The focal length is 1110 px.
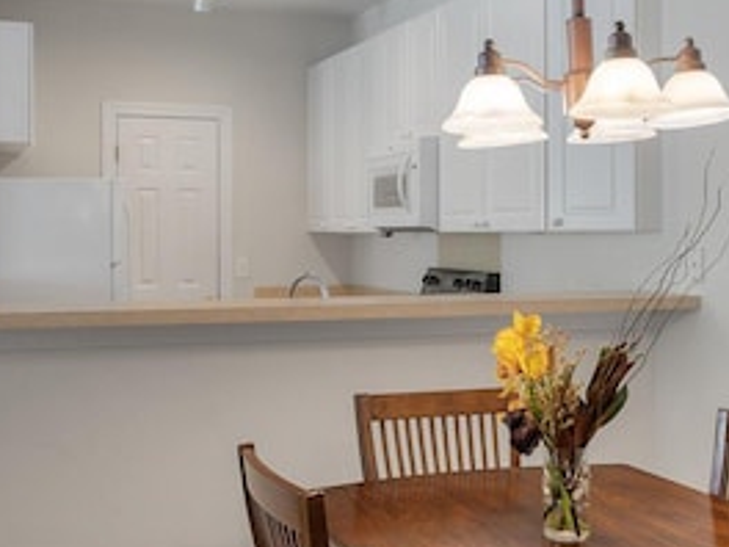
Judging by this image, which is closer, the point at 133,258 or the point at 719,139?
the point at 719,139

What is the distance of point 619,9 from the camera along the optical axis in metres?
3.60

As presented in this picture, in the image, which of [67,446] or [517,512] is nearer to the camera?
[517,512]

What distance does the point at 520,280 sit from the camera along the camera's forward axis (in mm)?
4697

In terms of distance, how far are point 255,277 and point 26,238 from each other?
1.53 m

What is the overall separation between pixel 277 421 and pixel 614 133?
1542 mm

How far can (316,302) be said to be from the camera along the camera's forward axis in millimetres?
3202

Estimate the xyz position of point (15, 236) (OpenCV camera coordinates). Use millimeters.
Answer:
(-1634, -177, 5251)

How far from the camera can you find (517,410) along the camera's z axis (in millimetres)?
1951

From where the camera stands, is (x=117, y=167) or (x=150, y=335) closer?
(x=150, y=335)

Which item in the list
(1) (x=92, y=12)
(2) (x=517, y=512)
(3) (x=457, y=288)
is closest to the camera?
(2) (x=517, y=512)

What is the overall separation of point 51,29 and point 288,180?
5.06 ft

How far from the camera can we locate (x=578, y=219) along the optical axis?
3810mm

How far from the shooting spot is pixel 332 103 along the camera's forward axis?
19.6ft

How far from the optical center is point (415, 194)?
4871 mm

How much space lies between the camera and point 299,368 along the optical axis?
3.30 meters

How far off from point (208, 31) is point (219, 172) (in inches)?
31.3

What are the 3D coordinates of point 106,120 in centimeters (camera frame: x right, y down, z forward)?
(-140, -84, 607)

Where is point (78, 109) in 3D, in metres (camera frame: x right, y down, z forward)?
(-1.54, -0.89, 6.03)

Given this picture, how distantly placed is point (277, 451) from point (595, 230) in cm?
133

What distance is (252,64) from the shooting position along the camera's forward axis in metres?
6.38

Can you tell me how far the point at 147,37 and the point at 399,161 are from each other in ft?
6.31

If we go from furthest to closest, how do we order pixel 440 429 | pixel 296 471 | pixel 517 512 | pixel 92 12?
pixel 92 12, pixel 296 471, pixel 440 429, pixel 517 512
